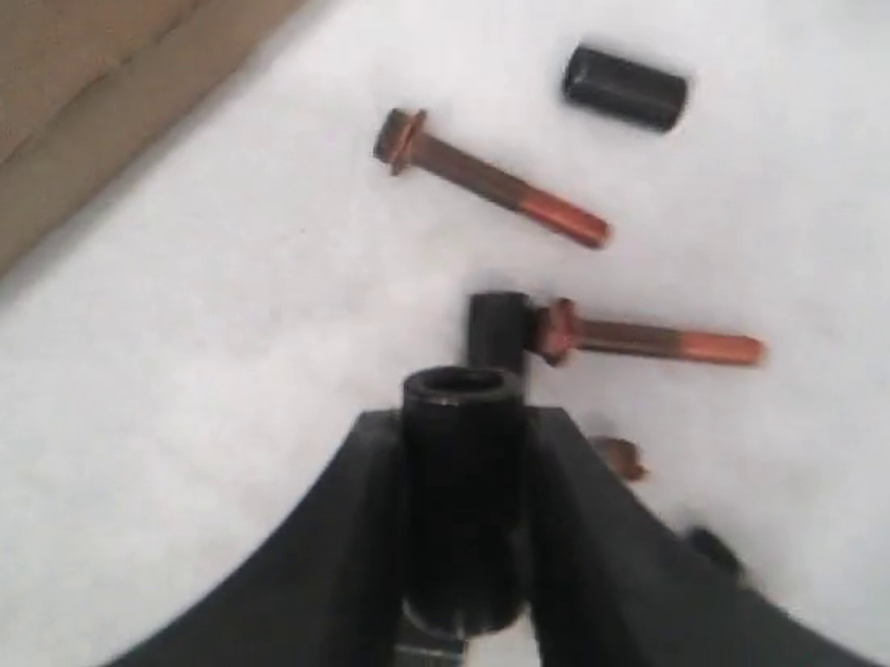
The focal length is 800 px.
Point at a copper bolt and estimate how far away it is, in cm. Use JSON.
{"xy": [404, 146], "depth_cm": 19.0}
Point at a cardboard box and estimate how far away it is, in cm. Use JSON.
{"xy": [94, 12], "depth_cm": 18.4}
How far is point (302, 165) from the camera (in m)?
0.20
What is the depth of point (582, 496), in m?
0.09
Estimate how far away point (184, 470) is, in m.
0.19
